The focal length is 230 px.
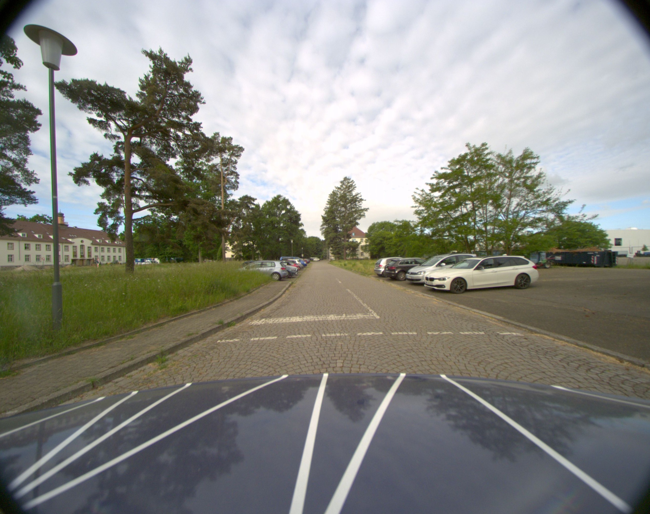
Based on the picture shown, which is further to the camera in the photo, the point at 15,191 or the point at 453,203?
the point at 15,191

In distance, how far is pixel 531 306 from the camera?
718cm

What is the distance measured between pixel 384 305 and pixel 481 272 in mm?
4424

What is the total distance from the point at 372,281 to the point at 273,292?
7.43 m

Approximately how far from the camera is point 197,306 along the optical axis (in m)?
6.69

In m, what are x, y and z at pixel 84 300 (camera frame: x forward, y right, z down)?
(5.99, -6.36, 1.06)

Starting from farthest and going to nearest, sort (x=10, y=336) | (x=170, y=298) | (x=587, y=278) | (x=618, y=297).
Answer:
1. (x=587, y=278)
2. (x=618, y=297)
3. (x=170, y=298)
4. (x=10, y=336)

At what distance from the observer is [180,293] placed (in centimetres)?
707

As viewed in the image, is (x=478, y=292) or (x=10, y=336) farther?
(x=478, y=292)

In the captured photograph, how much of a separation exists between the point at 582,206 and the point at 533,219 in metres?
2.79

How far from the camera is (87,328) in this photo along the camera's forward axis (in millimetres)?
4574

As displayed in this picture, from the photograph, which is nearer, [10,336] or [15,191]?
[10,336]

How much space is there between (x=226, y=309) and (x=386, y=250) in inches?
2992

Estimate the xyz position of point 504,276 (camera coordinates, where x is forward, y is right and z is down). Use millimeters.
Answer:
(9259, 7231, 675)

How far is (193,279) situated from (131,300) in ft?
8.53

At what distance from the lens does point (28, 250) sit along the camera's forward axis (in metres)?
75.6

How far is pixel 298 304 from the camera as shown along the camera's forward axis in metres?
8.52

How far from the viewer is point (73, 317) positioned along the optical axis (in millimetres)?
4149

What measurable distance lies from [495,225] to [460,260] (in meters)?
7.05

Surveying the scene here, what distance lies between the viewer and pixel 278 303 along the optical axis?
29.3 ft

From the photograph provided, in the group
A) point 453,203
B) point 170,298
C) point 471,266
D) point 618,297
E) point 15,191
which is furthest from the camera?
point 15,191

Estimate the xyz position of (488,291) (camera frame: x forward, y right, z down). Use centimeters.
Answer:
(988, 702, 140)

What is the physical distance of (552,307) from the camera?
699 centimetres
